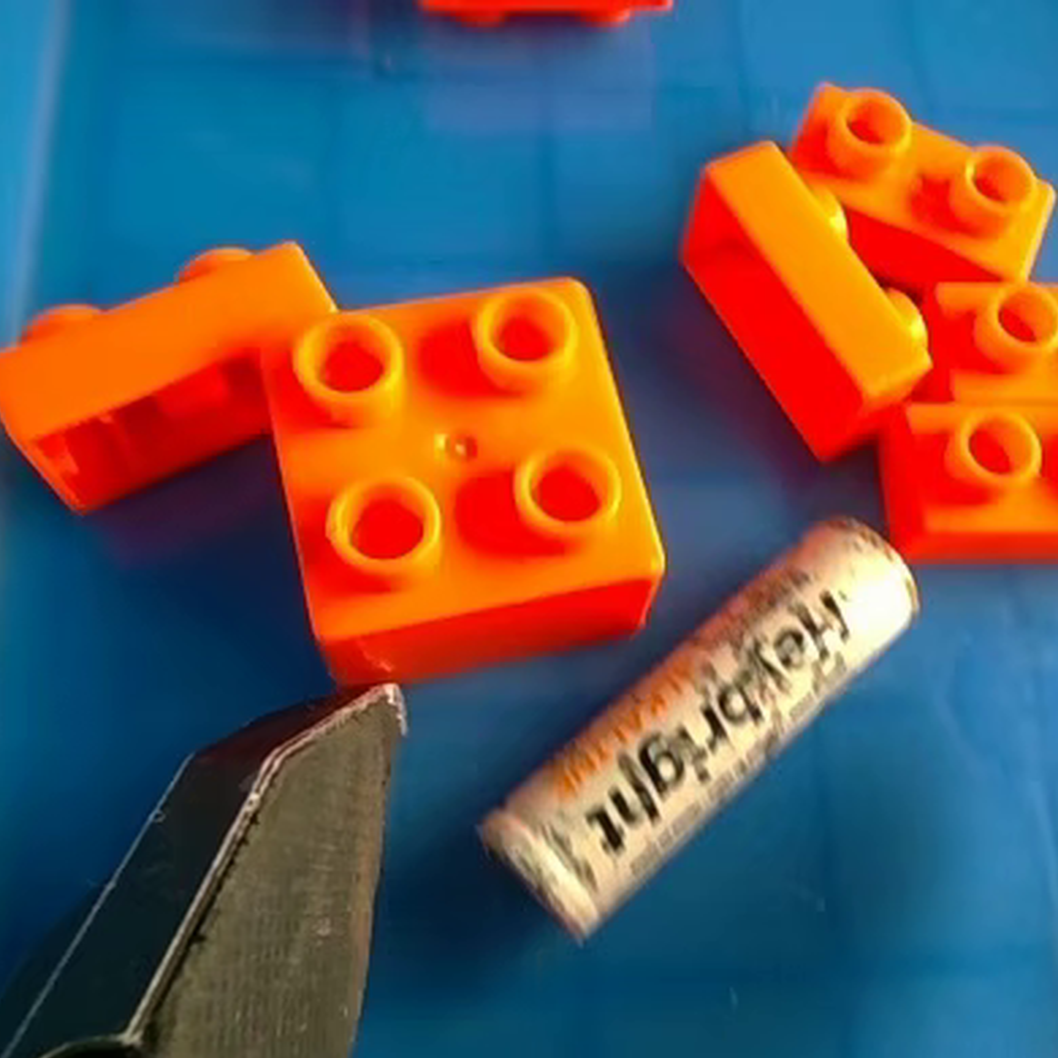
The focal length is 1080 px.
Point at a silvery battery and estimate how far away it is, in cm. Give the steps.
Position in the image: (709, 717)
Edges: (659, 666), (758, 770)
Span in the image = sqrt((758 - 659)**2 + (770 - 666)**2) = 144 px
Real span ~ 1.3 cm
Distance from the camera = focal length * real span / span in the image = 1080 * 1.3 / 144 = 9.8 cm
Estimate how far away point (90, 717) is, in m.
0.10
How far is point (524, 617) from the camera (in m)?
0.10
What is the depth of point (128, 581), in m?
0.10
